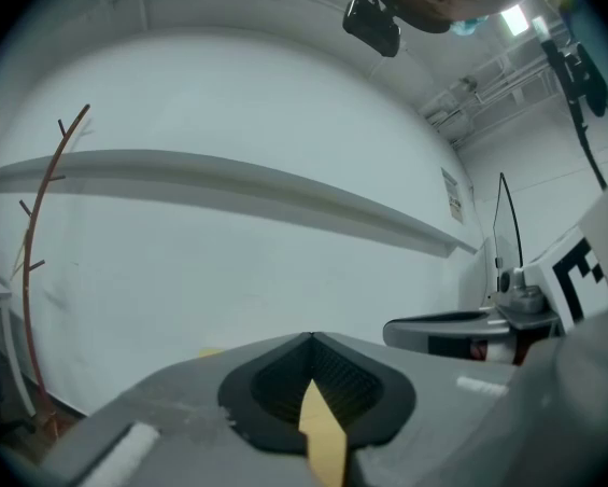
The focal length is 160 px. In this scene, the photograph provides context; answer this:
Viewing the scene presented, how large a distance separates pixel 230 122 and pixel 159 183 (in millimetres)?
411

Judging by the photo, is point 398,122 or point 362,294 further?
point 398,122

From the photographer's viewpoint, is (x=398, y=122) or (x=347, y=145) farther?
(x=398, y=122)

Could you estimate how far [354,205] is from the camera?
2.738ft

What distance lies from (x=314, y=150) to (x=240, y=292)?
2.286ft

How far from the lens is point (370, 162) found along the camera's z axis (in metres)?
0.807

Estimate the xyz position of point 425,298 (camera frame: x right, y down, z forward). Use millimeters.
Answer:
(945, 428, 1050)

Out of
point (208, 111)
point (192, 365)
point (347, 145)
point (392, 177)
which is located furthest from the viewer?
point (392, 177)

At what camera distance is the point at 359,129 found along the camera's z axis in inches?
33.06

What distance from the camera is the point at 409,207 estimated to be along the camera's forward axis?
866 millimetres

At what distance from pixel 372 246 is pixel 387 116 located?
42.45 inches

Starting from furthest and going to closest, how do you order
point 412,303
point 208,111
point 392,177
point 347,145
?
point 412,303 → point 392,177 → point 347,145 → point 208,111

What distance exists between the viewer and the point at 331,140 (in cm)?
73.3

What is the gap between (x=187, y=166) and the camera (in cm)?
55.9

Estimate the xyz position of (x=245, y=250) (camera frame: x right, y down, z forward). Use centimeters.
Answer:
(-24.3, 2.9, 65.8)

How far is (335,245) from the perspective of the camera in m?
0.819

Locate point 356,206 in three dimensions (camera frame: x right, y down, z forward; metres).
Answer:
(0.283, -0.201, 0.840)

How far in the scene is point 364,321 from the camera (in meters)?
0.810

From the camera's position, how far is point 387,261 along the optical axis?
3.095 ft

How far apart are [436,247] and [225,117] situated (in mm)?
1748

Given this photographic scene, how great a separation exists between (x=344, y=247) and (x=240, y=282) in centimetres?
53.8

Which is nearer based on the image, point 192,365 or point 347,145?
point 192,365

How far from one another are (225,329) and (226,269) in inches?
9.55
